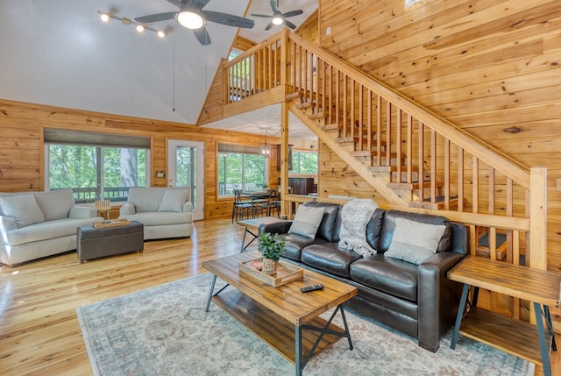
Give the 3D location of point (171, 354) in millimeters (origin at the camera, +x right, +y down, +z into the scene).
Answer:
(-752, 1147, 1919)

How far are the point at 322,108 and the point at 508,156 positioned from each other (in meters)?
2.22

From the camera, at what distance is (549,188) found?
8.80ft

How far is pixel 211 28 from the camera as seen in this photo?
5.29 meters

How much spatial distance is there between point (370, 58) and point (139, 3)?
12.1 feet

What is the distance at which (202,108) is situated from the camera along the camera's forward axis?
6535 mm

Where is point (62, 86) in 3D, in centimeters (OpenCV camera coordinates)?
(-382, -178, 489)

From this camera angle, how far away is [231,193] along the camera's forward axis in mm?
7852

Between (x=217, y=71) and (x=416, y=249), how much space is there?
537cm

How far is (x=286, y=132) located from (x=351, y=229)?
6.52ft

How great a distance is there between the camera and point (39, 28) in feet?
13.4

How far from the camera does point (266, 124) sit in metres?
6.34

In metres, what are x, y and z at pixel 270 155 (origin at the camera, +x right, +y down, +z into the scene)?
(-0.30, -0.97, 8.34)

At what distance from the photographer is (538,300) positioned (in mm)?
1570

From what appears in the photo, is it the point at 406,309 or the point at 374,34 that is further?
the point at 374,34

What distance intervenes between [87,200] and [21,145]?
1393 millimetres

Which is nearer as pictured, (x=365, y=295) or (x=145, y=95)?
(x=365, y=295)

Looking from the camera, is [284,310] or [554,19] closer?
[284,310]

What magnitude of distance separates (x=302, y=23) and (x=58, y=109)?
5.87 meters

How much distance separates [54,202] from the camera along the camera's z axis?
14.9ft

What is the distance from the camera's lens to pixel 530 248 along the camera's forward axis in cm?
212

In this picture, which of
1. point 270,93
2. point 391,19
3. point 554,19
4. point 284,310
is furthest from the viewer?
point 270,93

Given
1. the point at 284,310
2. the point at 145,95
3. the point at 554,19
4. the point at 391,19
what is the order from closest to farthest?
the point at 284,310 < the point at 554,19 < the point at 391,19 < the point at 145,95
